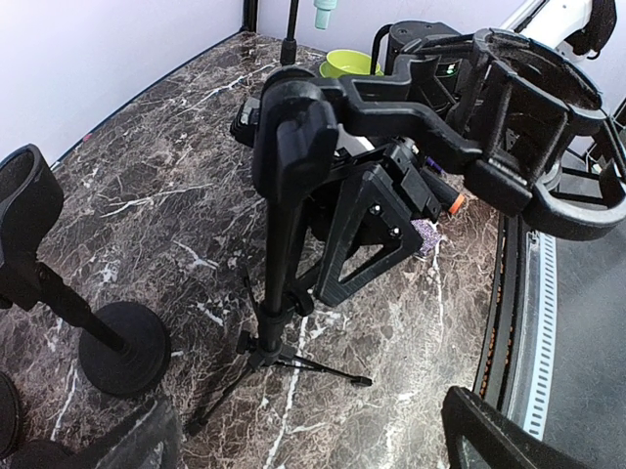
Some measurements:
Operator: Less than 14 cm from the camera: is that where point <337, 247> is? Write 1 for yes and 0 for no.
Robot: 0
Operator: How far away does point <479, 247> sit from the point where this was shot?
Robot: 45.5 cm.
Operator: For point <125, 49> and point <197, 438>, which is farther from the camera?
Robot: I think point <125, 49>.
